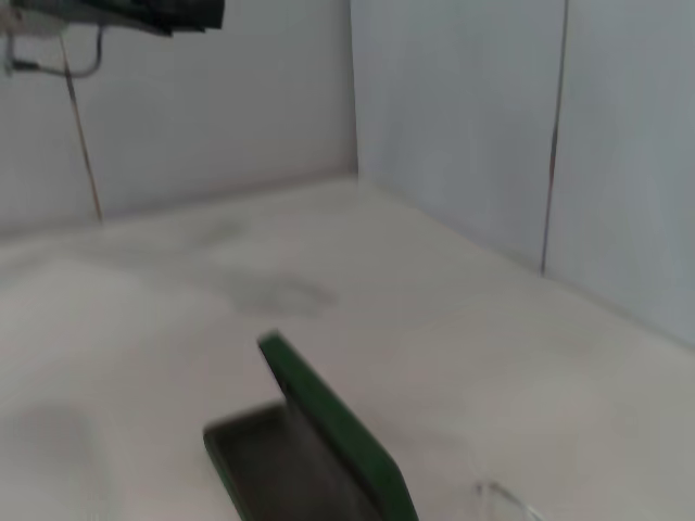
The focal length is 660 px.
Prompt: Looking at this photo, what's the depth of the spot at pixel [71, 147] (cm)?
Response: 83.6 cm

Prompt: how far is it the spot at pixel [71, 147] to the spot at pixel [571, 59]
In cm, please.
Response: 60.5 cm

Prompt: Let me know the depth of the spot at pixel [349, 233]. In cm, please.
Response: 77.8 cm

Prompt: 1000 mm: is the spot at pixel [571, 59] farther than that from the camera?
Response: no

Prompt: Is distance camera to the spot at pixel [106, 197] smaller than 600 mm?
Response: no

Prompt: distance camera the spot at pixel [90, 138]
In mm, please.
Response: 842 mm

